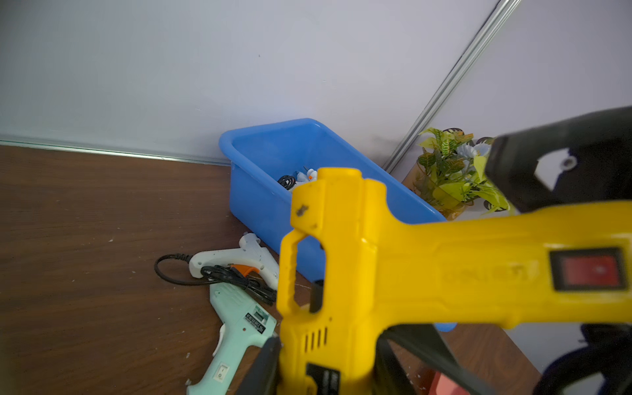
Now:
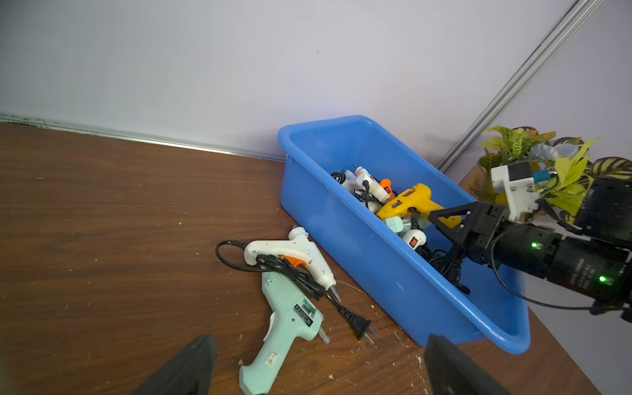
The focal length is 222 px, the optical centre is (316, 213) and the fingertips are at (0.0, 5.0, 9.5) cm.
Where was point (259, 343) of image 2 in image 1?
[208, 359]
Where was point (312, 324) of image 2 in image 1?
[265, 330]
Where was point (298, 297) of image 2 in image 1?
[250, 305]
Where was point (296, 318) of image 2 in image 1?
[248, 327]
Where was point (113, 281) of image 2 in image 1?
[24, 316]
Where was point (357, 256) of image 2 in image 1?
[309, 257]
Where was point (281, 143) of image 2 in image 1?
[223, 149]
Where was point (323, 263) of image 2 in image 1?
[275, 268]
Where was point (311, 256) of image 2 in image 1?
[263, 262]
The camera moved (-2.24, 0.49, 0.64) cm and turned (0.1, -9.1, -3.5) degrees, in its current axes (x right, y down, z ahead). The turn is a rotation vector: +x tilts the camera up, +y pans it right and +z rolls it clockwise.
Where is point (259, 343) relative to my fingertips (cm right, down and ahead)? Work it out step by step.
Same point in image 1: (208, 359)
Lens distortion: small
Without the rotation = (208, 359) rotated by (-0.1, 9.1, 3.5) degrees = (241, 345)
Parallax in x = 241 - 259 = -18 px
Pixels from centre = 241 - 316 = -75 px
Depth = (focal length * move right - pixels from centre * move ahead) / parallax = (222 * (-2.24) - (-75) * 0.64) / (-18) = (-497.28 - (-48)) / (-18) = -449.28 / (-18) = 25.0 cm
Right of the camera: about -6.4 cm
Down from the camera: about 13.7 cm
Offset = (right, down, depth) - fingertips = (-6.4, 13.7, 25.0) - (0.0, 5.0, 9.5) = (-6.4, 8.7, 15.5) cm
Between the fingers? no
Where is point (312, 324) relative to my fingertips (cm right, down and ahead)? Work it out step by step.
Same point in image 1: (265, 330)
Lens distortion: small
Without the rotation = (265, 330) rotated by (-0.1, 9.1, 3.5) degrees = (294, 325)
Parallax in x = 294 - 312 = -18 px
Pixels from centre = 294 - 316 = -22 px
Depth = (focal length * move right - pixels from centre * move ahead) / parallax = (222 * (-2.24) - (-22) * 0.64) / (-18) = (-497.28 - (-14.08)) / (-18) = -483.2 / (-18) = 26.8 cm
Right of the camera: about -0.4 cm
Down from the camera: about 12.5 cm
Offset = (right, down, depth) - fingertips = (-0.4, 12.5, 26.8) - (0.0, 5.0, 9.5) = (-0.4, 7.5, 17.3) cm
Between the fingers? no
